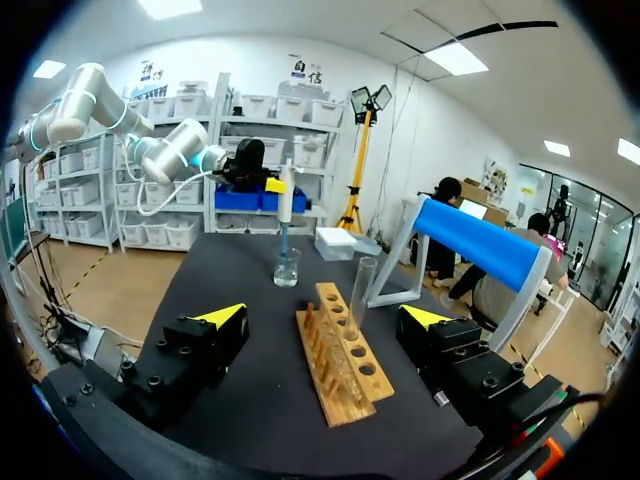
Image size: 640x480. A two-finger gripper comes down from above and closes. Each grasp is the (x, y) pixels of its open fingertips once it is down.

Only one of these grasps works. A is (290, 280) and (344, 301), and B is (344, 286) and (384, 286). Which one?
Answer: B

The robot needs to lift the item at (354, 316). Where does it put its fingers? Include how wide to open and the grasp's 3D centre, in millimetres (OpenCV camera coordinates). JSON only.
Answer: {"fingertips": [[338, 275], [387, 284]], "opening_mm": 59, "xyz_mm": [46, 54, 241]}

